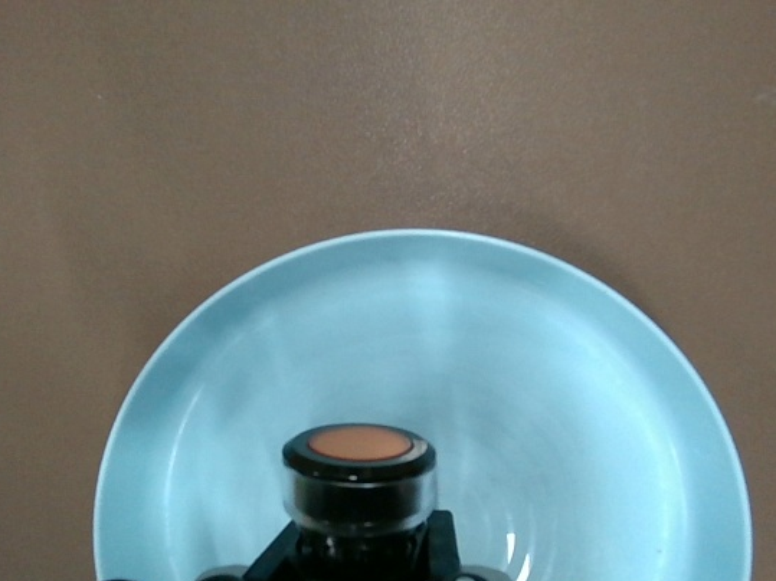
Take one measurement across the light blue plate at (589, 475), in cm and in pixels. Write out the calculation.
True span ≈ 17.1 cm
Edge pixels: (132, 388), (744, 480)
Span in pixels = √((744 - 132)² + (480 - 388)²) = 619 px
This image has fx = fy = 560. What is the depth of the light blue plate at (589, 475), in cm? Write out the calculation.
Depth = focal length × true span / span in pixels = 560 × 17.1 / 619 = 15.5 cm
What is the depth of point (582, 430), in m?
0.166
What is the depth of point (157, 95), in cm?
16.4
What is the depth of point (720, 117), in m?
0.158
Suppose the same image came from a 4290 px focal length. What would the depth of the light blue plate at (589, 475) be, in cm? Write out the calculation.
Depth = focal length × true span / span in pixels = 4290 × 17.1 / 619 = 118.5 cm
